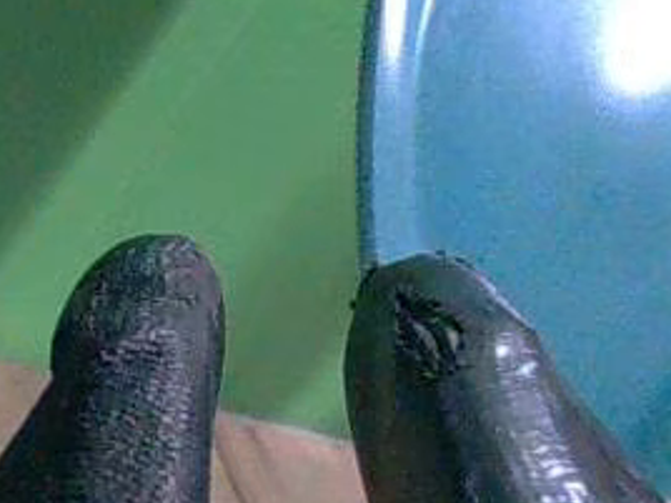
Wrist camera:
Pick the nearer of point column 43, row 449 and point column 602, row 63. point column 43, row 449
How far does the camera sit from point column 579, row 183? 213 millimeters
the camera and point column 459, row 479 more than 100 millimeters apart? no
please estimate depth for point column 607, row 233 223 millimeters
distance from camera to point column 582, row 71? 211 millimeters
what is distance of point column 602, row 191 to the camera 221 millimeters
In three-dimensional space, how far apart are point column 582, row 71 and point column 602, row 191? 26 millimeters
